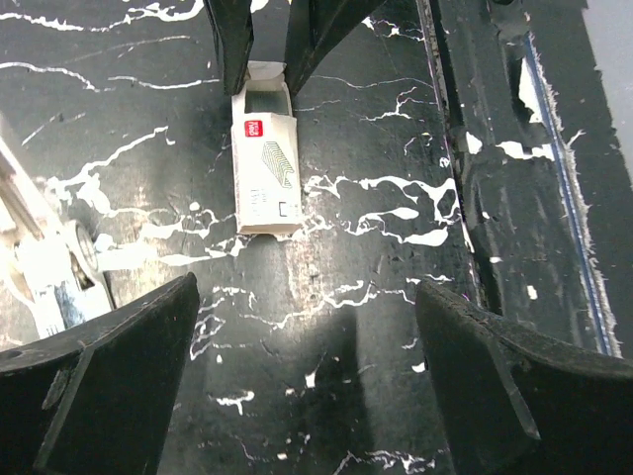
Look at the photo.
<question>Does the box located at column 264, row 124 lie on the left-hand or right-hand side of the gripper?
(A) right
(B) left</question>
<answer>B</answer>
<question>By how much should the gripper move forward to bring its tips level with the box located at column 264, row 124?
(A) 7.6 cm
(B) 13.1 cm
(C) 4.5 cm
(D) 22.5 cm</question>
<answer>A</answer>
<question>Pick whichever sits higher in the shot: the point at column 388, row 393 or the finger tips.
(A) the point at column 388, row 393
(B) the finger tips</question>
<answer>B</answer>
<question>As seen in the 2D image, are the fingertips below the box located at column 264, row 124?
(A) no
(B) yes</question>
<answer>B</answer>
